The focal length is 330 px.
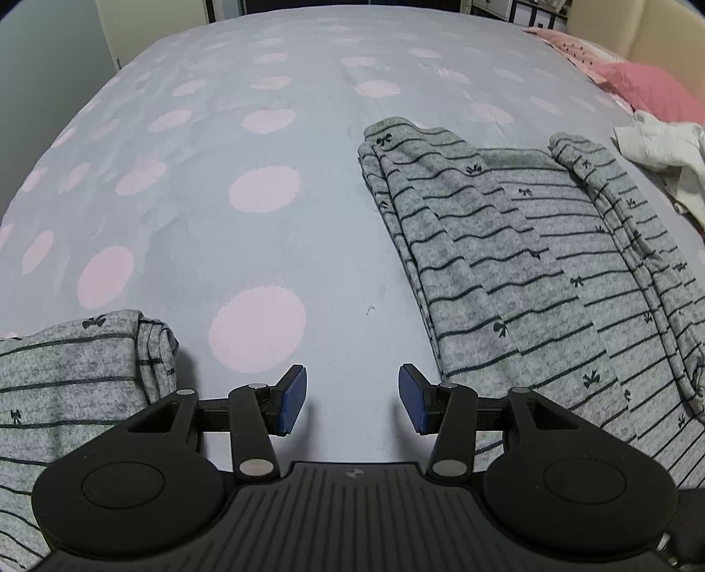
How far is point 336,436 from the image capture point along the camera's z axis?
0.188 meters

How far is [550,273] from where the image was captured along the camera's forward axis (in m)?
0.245

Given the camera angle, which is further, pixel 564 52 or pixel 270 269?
pixel 564 52

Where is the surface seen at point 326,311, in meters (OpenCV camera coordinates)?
(-0.020, 0.013, 0.233)

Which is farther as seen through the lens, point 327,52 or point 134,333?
point 327,52

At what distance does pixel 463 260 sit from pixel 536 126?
35.2 cm

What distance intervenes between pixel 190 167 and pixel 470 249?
0.310 metres

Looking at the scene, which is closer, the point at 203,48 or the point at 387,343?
the point at 387,343

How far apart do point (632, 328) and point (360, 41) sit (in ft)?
2.418

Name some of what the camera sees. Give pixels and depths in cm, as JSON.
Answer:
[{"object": "bed", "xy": [265, 247], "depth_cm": 26.3}]

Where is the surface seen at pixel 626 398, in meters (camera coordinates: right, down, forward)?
(0.225, 0.088, 0.192)

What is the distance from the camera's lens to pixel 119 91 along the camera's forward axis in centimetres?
52.1

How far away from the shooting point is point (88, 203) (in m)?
0.303

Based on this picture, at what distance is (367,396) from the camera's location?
0.202 metres

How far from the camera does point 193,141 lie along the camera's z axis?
0.355 metres

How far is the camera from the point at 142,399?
14.5 cm

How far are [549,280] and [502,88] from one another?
45.0cm

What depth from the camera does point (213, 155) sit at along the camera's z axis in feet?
1.102
